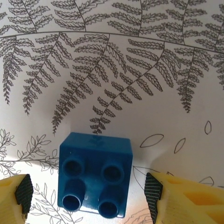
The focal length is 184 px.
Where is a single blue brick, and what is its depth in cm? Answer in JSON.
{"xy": [94, 173], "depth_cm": 7.8}
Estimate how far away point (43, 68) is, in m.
0.094
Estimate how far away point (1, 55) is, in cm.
9.6
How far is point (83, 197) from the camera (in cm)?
8.1
